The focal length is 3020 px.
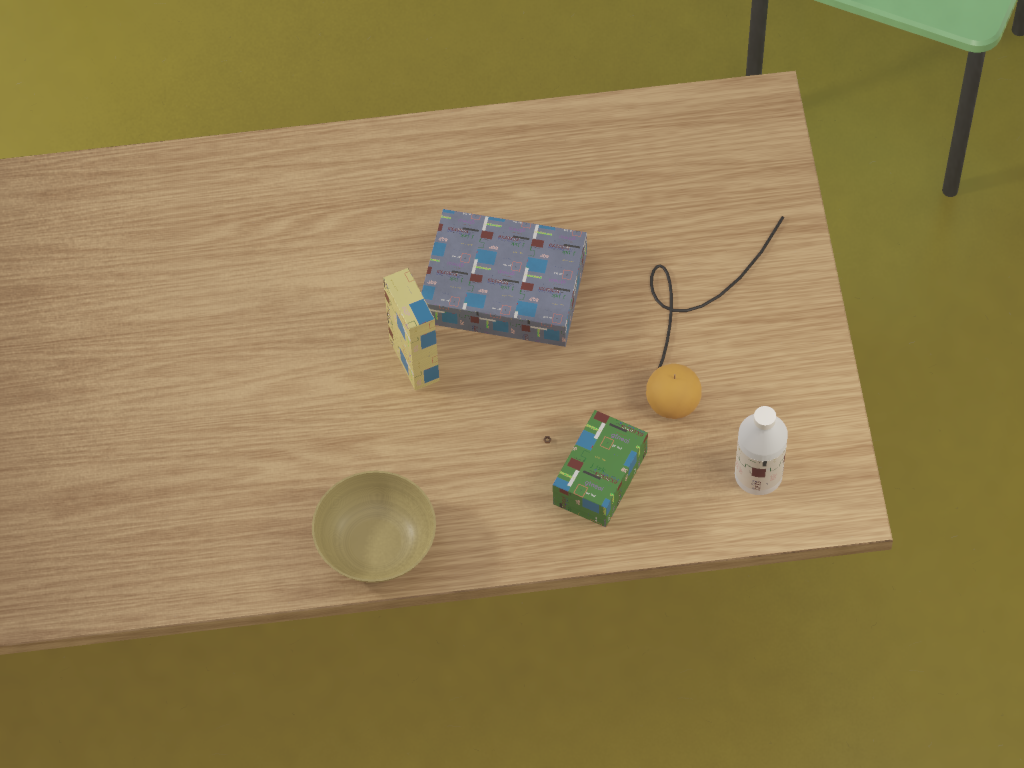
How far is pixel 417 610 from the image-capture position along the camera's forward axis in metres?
4.952

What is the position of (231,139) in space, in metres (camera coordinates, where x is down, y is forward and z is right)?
(-0.370, 4.565, -0.424)

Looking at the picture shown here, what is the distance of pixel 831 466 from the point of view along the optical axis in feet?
14.002

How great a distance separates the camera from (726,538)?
13.827 feet

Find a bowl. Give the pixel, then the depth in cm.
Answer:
(374,526), 422.9 cm

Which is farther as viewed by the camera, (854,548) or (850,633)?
(850,633)

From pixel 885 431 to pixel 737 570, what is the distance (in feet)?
1.203

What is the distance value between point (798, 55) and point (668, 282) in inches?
47.18

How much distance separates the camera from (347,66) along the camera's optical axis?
18.040 ft

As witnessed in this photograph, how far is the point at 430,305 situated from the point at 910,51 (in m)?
1.503

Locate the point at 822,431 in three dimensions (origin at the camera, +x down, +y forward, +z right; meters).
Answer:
(0.068, 4.296, 0.442)

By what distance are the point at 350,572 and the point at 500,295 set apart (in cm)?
47.4

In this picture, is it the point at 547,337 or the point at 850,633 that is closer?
the point at 547,337

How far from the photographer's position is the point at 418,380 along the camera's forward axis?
14.177 feet

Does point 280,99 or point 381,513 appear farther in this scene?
point 280,99

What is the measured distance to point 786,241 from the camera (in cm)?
445.6

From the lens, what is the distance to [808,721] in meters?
4.841

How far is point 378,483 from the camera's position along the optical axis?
422.7 centimetres
